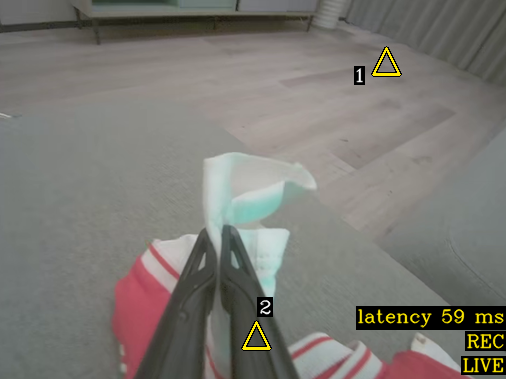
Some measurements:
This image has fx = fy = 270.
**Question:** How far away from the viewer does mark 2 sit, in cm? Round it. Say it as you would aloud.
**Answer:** six centimetres

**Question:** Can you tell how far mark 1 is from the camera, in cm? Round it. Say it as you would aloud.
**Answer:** two hundred forty-three centimetres

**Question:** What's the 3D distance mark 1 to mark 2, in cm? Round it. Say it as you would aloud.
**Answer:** two hundred eighty-two centimetres

